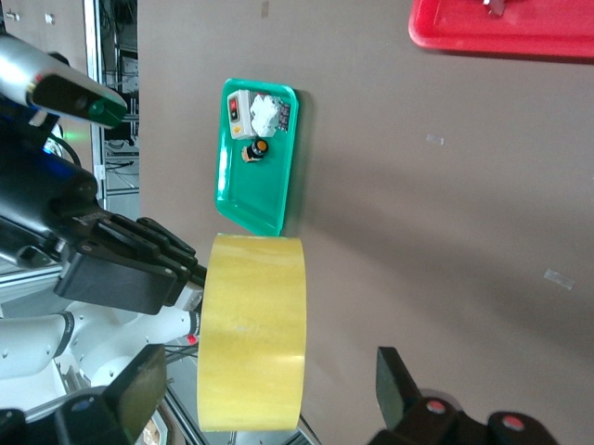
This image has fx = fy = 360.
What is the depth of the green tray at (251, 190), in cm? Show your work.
Physical span: about 33.4 cm
Edge pixels: (245, 227), (262, 82)
Span in the image = sqrt((262 - 245)^2 + (227 - 82)^2) = 146 px
Distance = focal length * physical span / span in the image = 360 * 33.4 / 146 = 82.4 cm
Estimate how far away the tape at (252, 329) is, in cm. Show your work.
Physical span: about 5.0 cm
Edge pixels: (201, 332), (305, 337)
Span in the image = sqrt((305 - 201)^2 + (337 - 332)^2) = 104 px
Distance = focal length * physical span / span in the image = 360 * 5.0 / 104 = 17.3 cm
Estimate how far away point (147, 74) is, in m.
1.240
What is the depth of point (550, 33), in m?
0.414
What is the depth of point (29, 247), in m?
0.229
